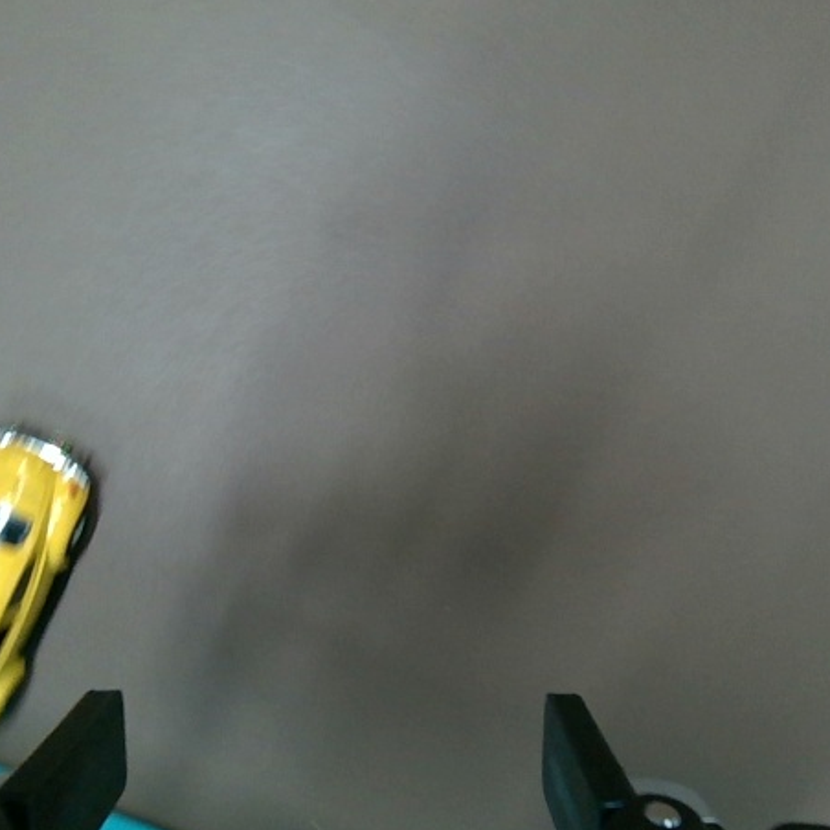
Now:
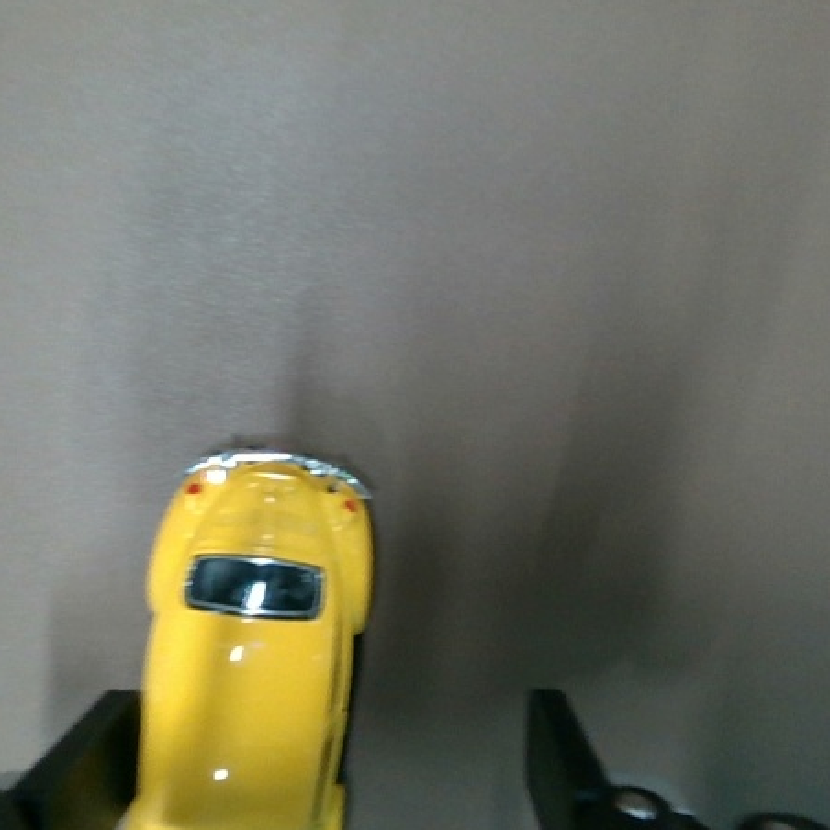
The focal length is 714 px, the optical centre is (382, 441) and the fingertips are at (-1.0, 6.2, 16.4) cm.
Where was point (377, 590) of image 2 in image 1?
[85, 547]
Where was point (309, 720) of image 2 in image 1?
out of view
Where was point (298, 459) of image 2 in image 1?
[52, 448]
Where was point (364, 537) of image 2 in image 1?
[75, 509]
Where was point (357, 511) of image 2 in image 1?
[76, 492]
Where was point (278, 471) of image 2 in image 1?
[34, 453]
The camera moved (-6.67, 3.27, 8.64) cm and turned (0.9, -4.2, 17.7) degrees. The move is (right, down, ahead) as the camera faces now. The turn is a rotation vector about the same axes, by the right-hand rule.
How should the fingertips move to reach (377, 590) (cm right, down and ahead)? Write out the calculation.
Same point in image 1: (85, 547)
Lens distortion: small
Corrected for the turn = (85, 547) rotated by (-0.9, 4.2, -17.7) degrees = (189, 631)
Parallax in x = 189 - 377 = -188 px
Pixels from centre = 189 - 382 = -193 px
Depth = (focal length * move right - pixels from centre * move ahead) / parallax = (714 * (-6.67) - (-193) * 8.64) / (-188) = (-4762.38 - (-1667.52)) / (-188) = -3094.86 / (-188) = 16.5 cm
Right of the camera = (x - centre x) * depth / focal length = (377 - 382) * 16.5 / 714 = -0.1 cm
Down from the camera = (y - centre y) * depth / focal length = (590 - 441) * 16.5 / 714 = 3.4 cm
From the fingertips = (right, down, depth) - fingertips = (-0.1, 3.4, 16.5) - (-1.0, 6.2, 16.4) = (0.9, -2.8, 0.1) cm
Between the fingers? no
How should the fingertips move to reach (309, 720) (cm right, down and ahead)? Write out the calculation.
Same point in image 1: out of view, so can't triangulate
Depth by eye: about 13.4 cm
Right of the camera = (x - centre x) * depth / focal length = (309 - 382) * 13.4 / 714 = -1.4 cm
Down from the camera = (y - centre y) * depth / focal length = (720 - 441) * 13.4 / 714 = 5.2 cm
From the fingertips = (right, down, depth) - fingertips = (-1.4, 5.2, 13.4) - (-1.0, 6.2, 16.4) = (-0.4, -1.0, -3.0) cm
Between the fingers? maybe
